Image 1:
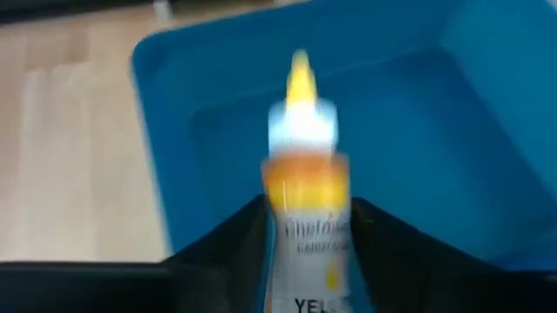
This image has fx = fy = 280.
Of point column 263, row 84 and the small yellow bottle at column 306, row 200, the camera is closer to the small yellow bottle at column 306, row 200.
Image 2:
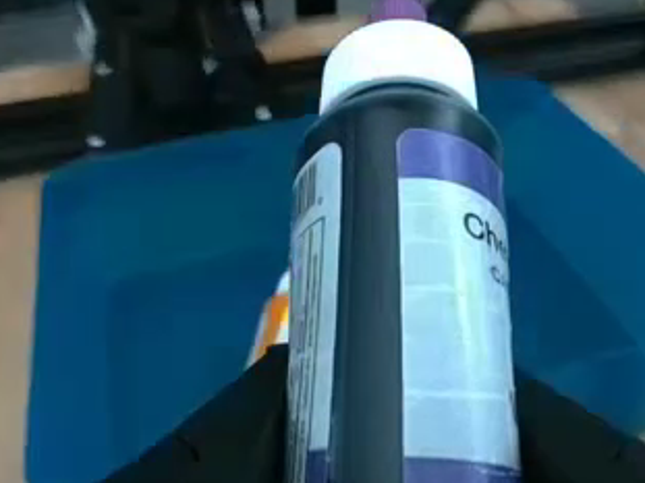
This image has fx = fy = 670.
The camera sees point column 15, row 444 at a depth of 10.9 in.
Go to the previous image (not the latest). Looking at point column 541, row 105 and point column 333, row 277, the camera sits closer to point column 333, row 277.
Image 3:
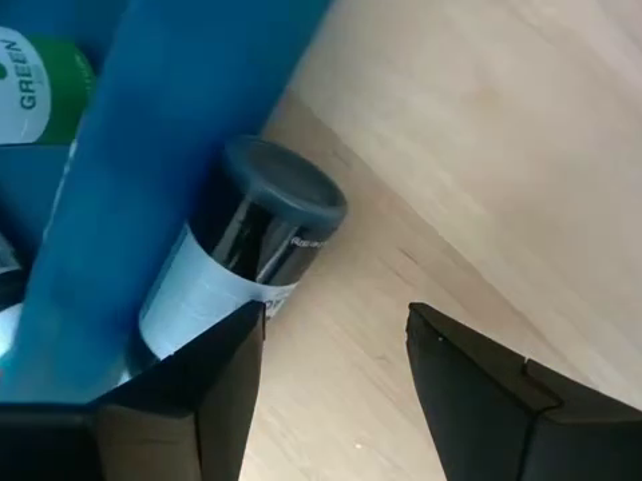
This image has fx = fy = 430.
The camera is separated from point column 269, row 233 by 4.0 in.
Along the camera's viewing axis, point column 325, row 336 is 5.4 in out.
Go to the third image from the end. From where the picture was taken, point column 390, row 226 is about 3.1 in away.
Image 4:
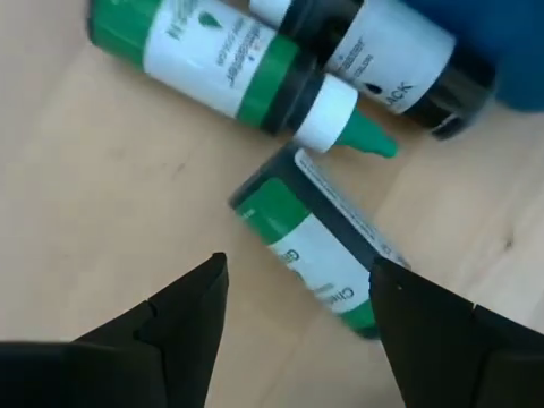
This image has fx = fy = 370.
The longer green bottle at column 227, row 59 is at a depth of 4.9 in.
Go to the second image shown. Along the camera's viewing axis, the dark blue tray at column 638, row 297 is 11.8 in out.
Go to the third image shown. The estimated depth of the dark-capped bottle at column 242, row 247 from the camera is 4.1 in.
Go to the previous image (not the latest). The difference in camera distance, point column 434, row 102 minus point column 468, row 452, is 1.4 in.
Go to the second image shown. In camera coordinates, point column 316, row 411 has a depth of 3.2 in.
